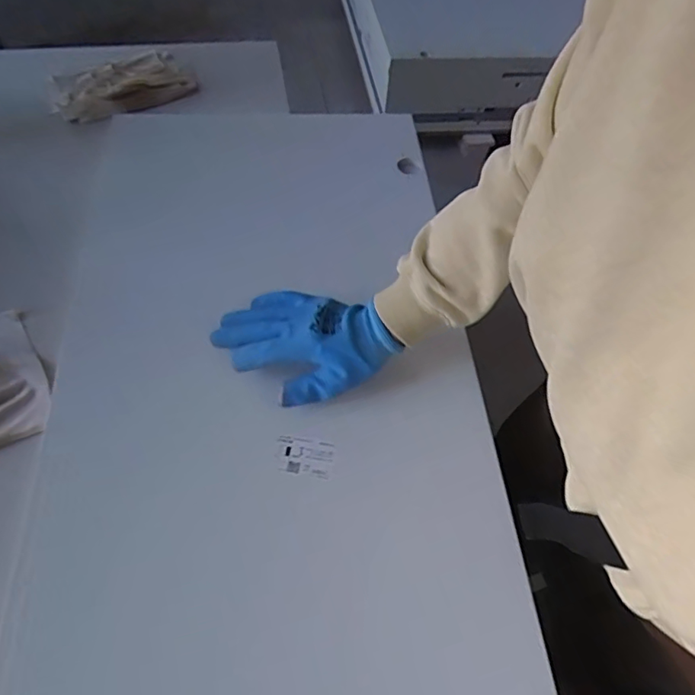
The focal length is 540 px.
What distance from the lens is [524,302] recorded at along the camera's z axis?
1.083 ft

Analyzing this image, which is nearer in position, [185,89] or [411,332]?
[411,332]

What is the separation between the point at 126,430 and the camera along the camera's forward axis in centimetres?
63.4

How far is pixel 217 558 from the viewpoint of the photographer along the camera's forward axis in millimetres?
687

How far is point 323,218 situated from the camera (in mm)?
1150

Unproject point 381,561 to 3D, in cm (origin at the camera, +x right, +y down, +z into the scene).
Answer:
(4.5, 28.4, 71.5)

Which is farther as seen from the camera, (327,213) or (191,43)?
(327,213)

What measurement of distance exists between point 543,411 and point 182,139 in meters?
0.665

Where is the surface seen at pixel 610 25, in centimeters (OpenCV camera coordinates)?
(10.9, -13.3, 22.2)

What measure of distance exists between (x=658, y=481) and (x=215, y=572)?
57.9cm

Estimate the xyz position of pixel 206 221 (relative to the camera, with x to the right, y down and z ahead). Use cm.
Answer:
(-26.4, -23.6, 100.5)

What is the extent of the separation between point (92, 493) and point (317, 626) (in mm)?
333

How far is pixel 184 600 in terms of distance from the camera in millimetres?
679

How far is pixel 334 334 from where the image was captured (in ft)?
1.694

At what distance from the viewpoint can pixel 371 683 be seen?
0.697 meters

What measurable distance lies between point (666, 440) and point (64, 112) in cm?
85.2

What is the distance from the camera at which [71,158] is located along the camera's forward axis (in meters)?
0.808

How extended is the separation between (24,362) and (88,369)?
6.4cm

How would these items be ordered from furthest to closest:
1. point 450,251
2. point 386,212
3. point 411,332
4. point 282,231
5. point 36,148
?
point 386,212
point 282,231
point 36,148
point 411,332
point 450,251

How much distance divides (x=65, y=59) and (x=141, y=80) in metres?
0.207

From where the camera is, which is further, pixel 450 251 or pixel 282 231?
pixel 282 231

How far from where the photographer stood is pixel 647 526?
26.0 centimetres

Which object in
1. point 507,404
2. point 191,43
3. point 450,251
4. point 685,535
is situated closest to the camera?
point 685,535
